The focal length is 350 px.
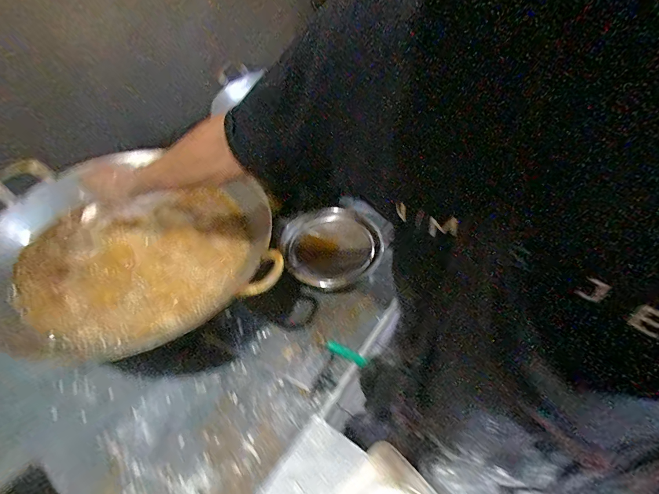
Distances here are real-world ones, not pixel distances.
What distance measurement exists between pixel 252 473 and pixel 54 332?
393mm

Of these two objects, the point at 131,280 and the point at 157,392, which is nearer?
the point at 131,280

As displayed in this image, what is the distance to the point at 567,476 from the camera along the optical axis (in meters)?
0.262

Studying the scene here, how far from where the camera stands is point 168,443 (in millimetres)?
635

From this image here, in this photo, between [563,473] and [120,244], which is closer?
[563,473]

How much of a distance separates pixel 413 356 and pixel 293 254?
536mm

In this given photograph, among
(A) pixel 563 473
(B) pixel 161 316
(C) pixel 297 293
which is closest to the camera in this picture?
(A) pixel 563 473

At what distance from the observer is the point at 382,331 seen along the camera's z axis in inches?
31.05

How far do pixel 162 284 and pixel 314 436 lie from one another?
1.134 ft

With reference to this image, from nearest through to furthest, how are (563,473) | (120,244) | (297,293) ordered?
(563,473) → (120,244) → (297,293)

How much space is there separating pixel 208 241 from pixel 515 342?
0.535 m

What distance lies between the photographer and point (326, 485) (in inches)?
16.46

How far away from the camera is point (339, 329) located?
2.576ft

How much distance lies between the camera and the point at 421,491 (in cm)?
30.4

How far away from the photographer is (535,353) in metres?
0.319

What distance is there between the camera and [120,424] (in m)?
0.655

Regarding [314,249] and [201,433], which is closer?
[201,433]

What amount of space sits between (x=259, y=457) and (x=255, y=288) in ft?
1.074

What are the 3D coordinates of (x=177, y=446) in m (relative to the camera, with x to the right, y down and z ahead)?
(-0.272, 0.357, 0.631)

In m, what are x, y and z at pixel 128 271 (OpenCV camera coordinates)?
(-0.347, 0.042, 0.611)

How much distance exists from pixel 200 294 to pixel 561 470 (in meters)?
0.517

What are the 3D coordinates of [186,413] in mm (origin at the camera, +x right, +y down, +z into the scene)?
(-271, 317, 672)

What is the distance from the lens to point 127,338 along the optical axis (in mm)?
526
